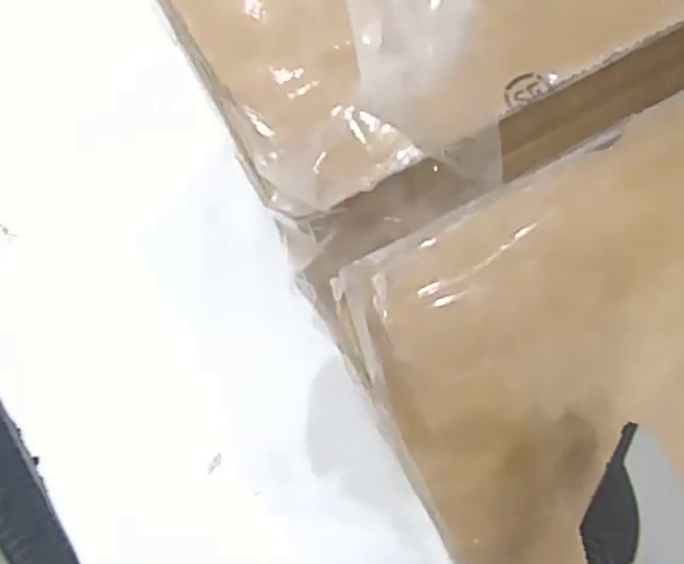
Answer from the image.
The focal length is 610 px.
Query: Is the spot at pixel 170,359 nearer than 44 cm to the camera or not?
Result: Yes.
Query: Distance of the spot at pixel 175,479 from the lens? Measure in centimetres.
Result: 30.7 cm.
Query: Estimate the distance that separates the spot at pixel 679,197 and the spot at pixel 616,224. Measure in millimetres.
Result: 17 mm.
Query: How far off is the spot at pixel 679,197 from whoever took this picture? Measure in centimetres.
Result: 14.6 cm.
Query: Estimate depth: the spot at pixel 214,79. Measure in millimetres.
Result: 165 mm.
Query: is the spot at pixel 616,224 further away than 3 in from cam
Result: Yes.
